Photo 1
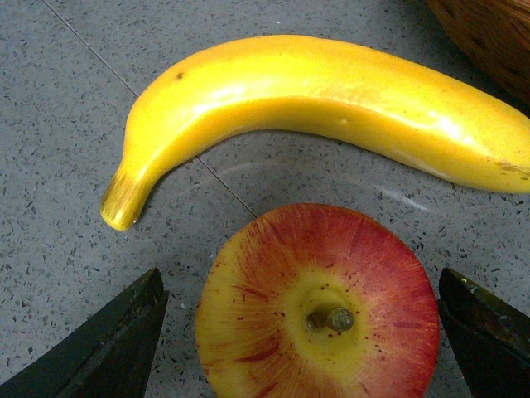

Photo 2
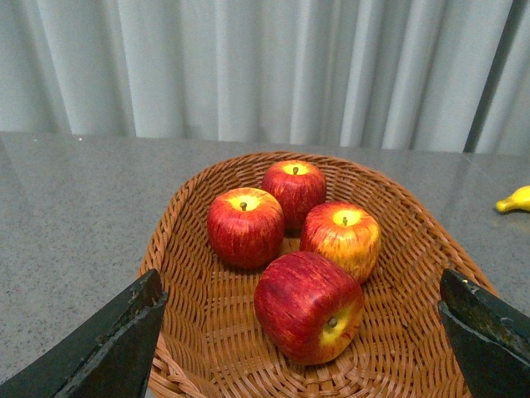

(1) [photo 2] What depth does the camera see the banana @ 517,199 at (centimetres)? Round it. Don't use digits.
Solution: forty-three centimetres
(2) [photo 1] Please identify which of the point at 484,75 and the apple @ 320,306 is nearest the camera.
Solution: the apple @ 320,306
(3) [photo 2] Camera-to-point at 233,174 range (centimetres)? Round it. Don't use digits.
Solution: forty centimetres
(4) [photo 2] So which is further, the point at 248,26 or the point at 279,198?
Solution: the point at 248,26
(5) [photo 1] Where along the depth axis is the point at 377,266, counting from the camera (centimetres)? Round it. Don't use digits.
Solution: nine centimetres
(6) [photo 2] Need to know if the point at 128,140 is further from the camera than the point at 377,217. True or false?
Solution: true
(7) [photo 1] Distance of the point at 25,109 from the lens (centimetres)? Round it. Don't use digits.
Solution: eighteen centimetres
